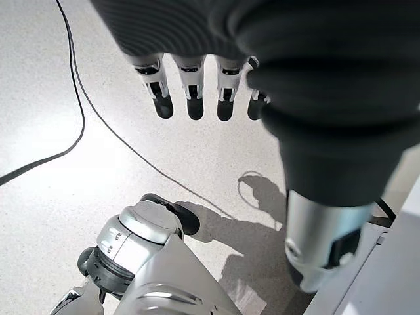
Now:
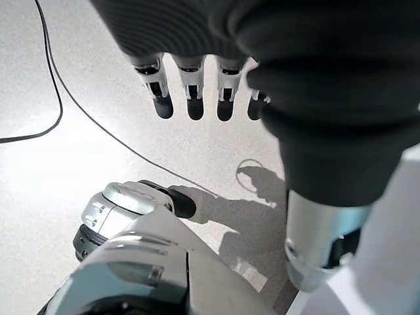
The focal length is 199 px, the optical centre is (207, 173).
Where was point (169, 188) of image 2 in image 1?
[175, 203]
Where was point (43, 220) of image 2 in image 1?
[49, 227]
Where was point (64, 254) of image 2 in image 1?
[66, 262]
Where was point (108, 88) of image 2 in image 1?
[124, 102]
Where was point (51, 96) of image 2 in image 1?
[70, 108]
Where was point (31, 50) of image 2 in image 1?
[55, 62]
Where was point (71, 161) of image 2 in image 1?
[82, 171]
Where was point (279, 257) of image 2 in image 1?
[280, 282]
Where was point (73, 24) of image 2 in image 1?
[97, 41]
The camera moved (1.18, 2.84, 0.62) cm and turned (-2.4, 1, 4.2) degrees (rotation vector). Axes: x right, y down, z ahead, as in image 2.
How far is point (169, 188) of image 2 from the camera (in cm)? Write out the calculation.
Same point in image 1: (175, 203)
Lens distortion: small
Corrected for the turn = (175, 203) rotated by (2.4, -1, -4.2) degrees = (174, 197)
Parallax in y = 197 - 188 = 9 px, too small to triangulate
Depth: about 63.7 cm
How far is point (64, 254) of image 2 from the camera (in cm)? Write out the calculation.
Same point in image 1: (66, 262)
Lens distortion: small
Corrected for the turn = (66, 262) rotated by (2.4, -1, -4.2) degrees = (70, 263)
Parallax in y = 263 - 254 = 9 px, too small to triangulate
Depth: about 55.3 cm
